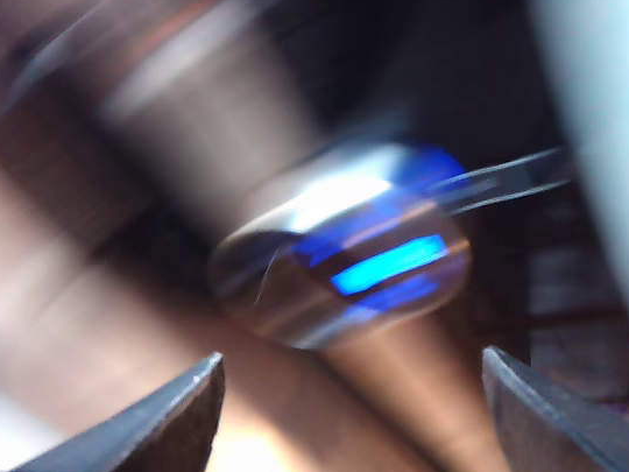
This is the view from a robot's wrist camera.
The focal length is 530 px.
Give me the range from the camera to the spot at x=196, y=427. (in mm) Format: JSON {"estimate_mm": 114}
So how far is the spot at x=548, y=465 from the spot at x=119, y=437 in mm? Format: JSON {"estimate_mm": 79}
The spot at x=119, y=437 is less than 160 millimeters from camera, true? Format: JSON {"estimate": true}
